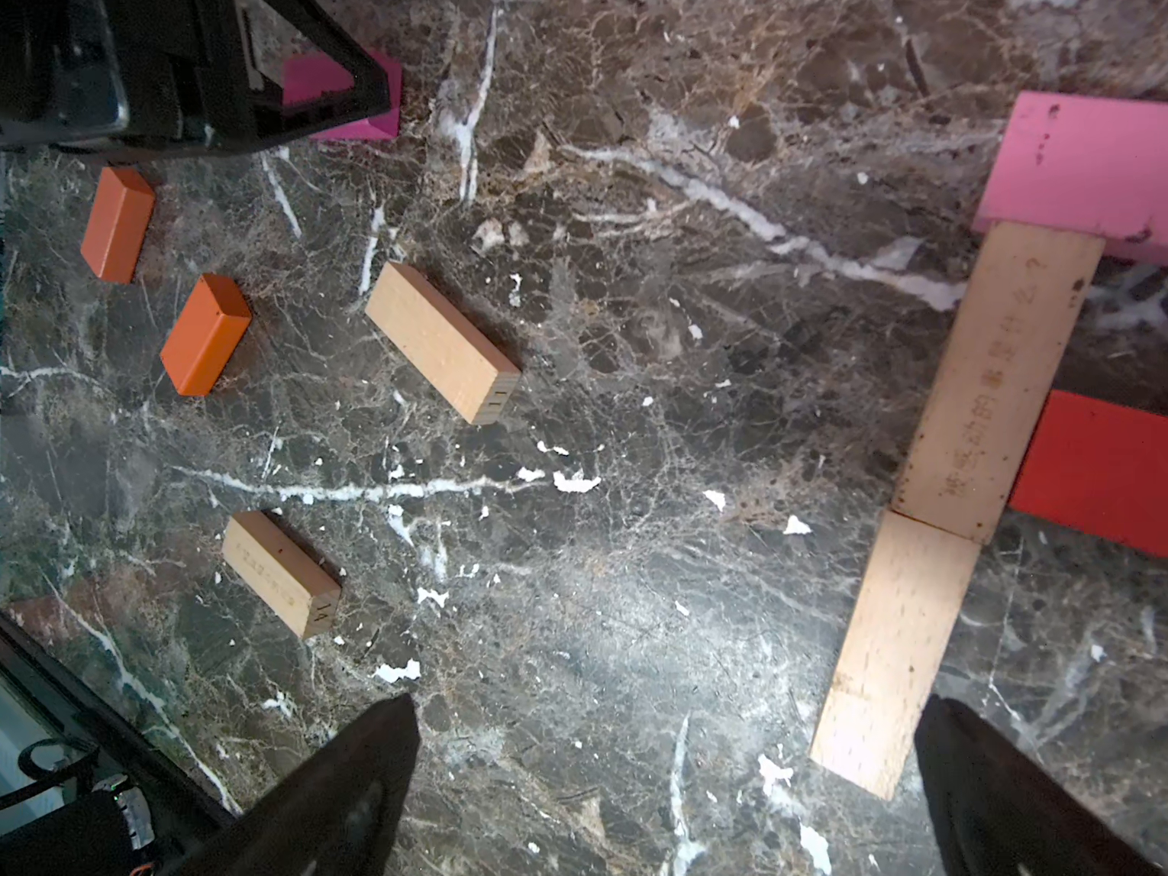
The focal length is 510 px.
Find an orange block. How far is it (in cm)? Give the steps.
Pixel: (213, 320)
Endpoints: (176, 389), (234, 281)
Size in pixels = √((234 − 176)² + (389 − 281)²) = 123 px
Physical size ≈ 6.6 cm
Depth = focal length × physical size ÷ size in pixels = 510 × 6.6 ÷ 123 = 27.4 cm
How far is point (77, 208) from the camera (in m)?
0.357
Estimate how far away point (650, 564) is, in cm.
19.0
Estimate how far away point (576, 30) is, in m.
0.193
